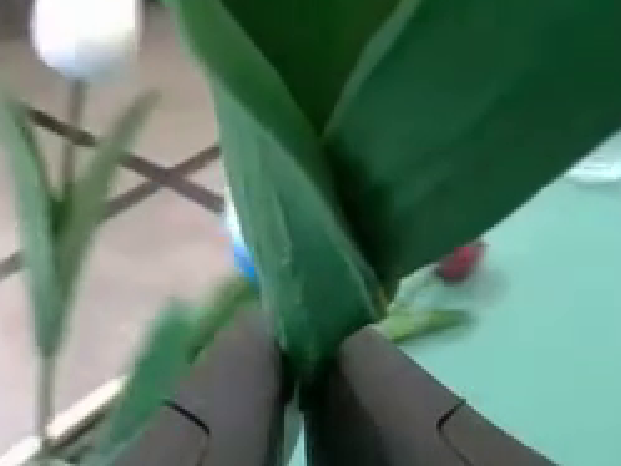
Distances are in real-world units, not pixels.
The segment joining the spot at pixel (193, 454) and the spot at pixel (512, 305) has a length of 0.549 meters.
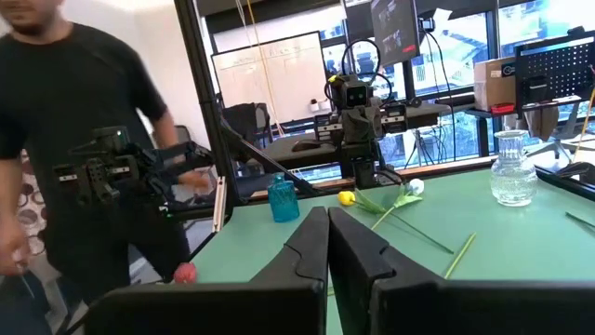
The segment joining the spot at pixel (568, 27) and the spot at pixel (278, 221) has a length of 4.000 meters.
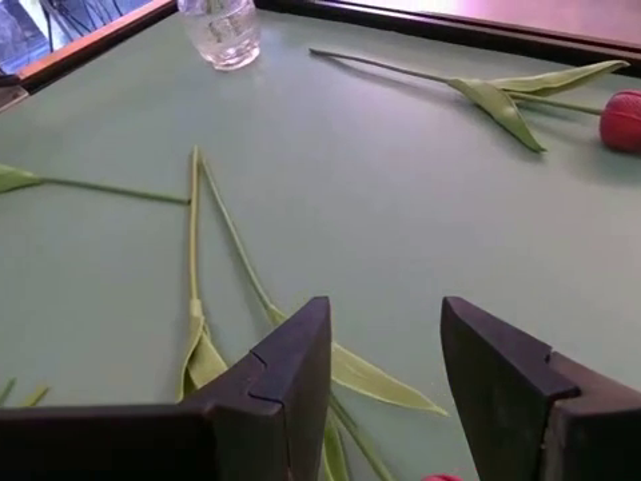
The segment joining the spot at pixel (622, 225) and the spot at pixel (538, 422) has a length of 0.208 meters.
